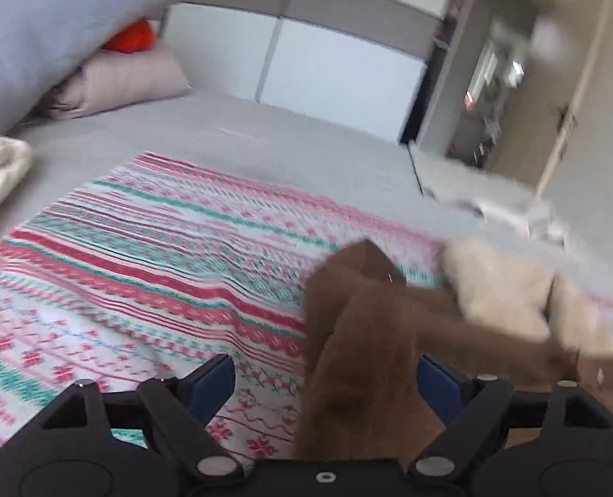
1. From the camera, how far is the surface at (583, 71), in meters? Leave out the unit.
1.520
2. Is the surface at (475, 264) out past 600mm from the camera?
Nope
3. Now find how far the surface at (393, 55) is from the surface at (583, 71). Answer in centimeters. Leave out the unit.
115.6
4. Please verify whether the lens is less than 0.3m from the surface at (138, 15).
Nope
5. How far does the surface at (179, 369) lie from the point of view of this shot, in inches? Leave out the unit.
8.6
